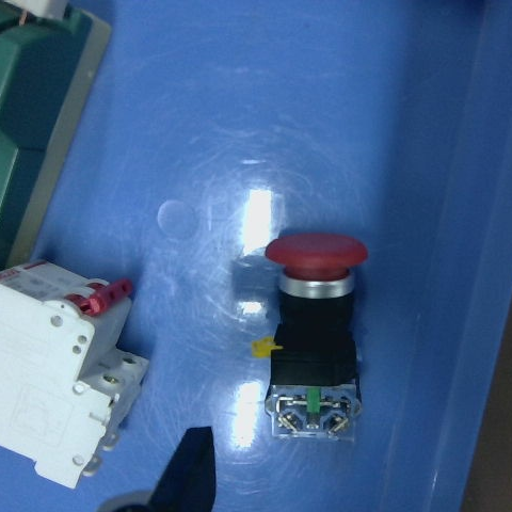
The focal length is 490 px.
[request] How far is it from the fingertips to the white-and-red block at (53, 373)?
(1) 238 mm
(2) 1146 mm
(3) 522 mm
(4) 108 mm
[reply] (4)
[request] How far is it from the fingertips to the blue tray at (405, 107)?
(1) 244 mm
(2) 118 mm
[reply] (2)
[request] How far is it from the fingertips to the button at (315, 332)?
(1) 16 mm
(2) 24 mm
(3) 10 mm
(4) 38 mm
[reply] (4)
